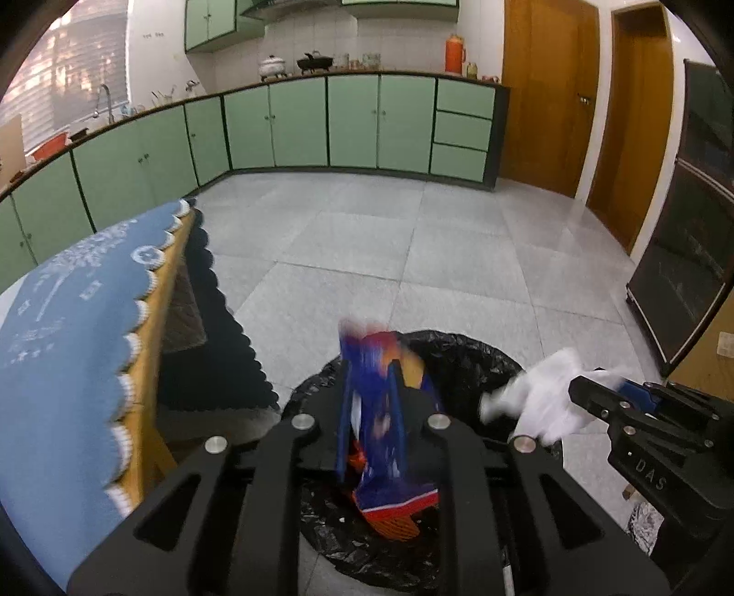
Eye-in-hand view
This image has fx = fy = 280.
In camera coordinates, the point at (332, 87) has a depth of 1.51 meters.
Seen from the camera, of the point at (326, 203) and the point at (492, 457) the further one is the point at (326, 203).
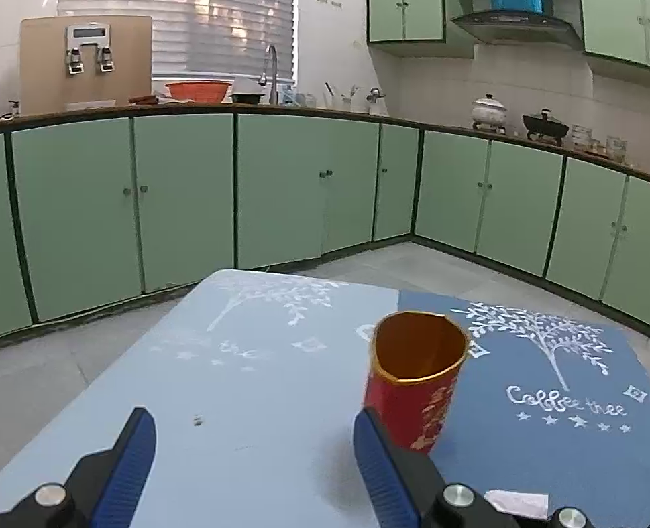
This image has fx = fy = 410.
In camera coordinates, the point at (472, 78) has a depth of 2.70 meters.
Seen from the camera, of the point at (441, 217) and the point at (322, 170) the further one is the point at (441, 217).
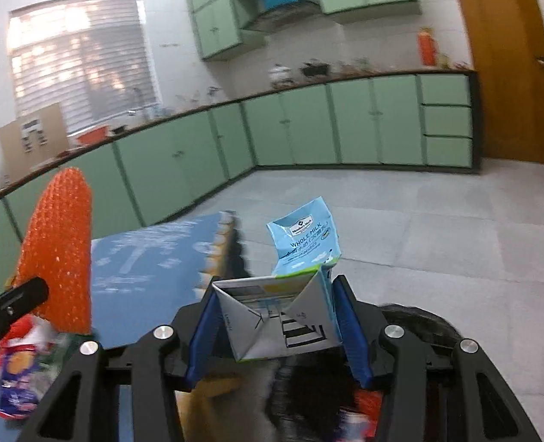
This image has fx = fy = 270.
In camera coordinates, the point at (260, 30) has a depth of 2.28 meters.
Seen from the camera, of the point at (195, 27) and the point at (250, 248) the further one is the point at (195, 27).
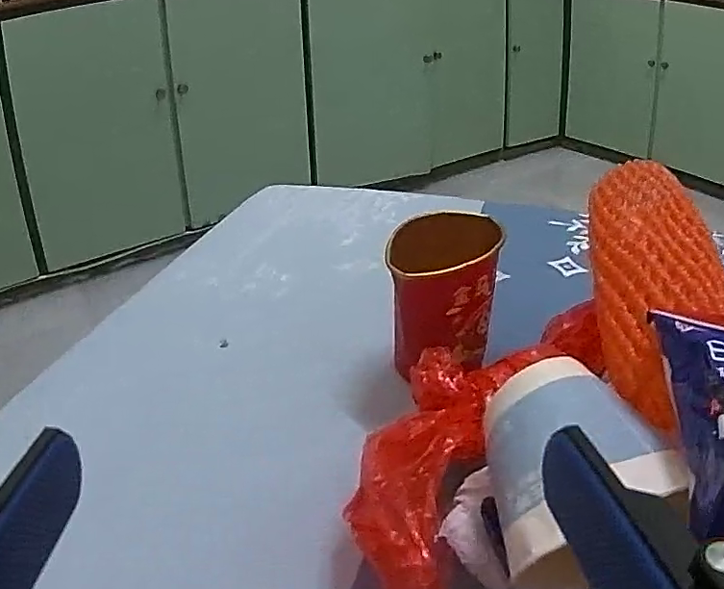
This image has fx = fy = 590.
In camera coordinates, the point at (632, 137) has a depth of 2.32 meters.
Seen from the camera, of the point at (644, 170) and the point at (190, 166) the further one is the point at (190, 166).
